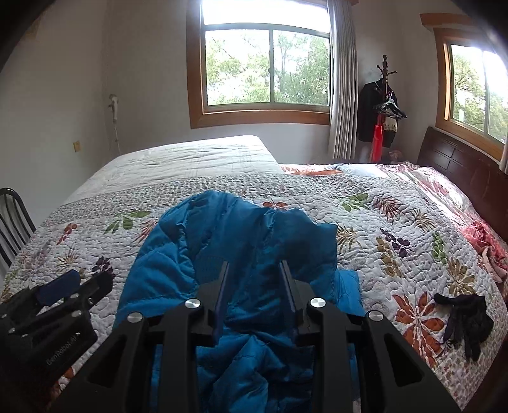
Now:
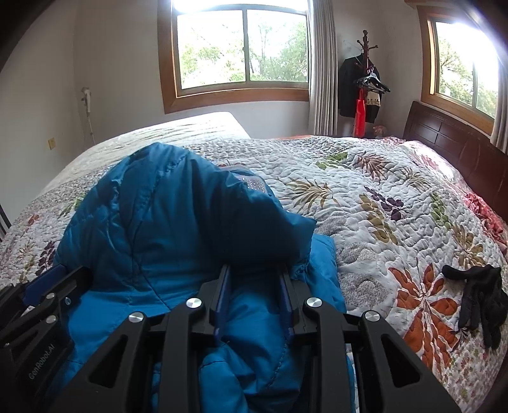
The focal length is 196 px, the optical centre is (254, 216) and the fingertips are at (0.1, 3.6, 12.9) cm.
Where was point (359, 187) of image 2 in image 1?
[376, 230]
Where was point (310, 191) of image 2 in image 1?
[341, 235]
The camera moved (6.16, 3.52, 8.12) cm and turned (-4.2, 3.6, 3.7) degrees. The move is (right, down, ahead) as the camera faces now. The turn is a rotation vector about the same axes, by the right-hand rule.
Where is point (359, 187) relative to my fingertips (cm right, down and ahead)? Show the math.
In image 1: (376, 230)
Lens distortion: too large to triangulate
Estimated depth ≈ 28.7 cm
Right of the camera ≈ 17.5 cm
Down from the camera ≈ -4.9 cm
From the fingertips = (right, down, depth) - fingertips = (17.5, -4.9, 28.7) - (0.1, 3.6, 12.9) = (17.4, -8.5, 15.8) cm
Between the fingers? no
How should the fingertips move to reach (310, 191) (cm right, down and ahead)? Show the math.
In image 1: (341, 235)
Lens distortion: too large to triangulate
Estimated depth ≈ 26.2 cm
Right of the camera ≈ 7.9 cm
Down from the camera ≈ -3.5 cm
From the fingertips = (right, down, depth) - fingertips = (7.9, -3.5, 26.2) - (0.1, 3.6, 12.9) = (7.8, -7.1, 13.3) cm
Between the fingers? no
